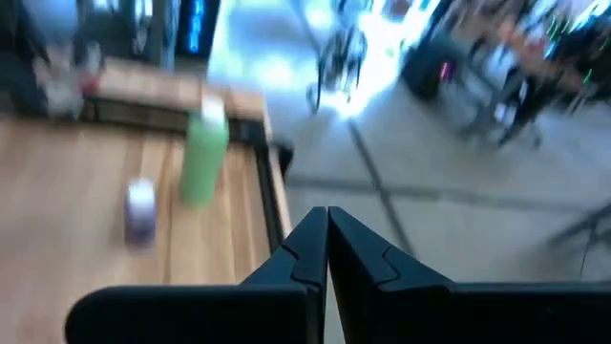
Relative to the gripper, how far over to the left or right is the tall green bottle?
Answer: 5.0in left
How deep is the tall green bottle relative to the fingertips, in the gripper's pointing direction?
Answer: 10.6in
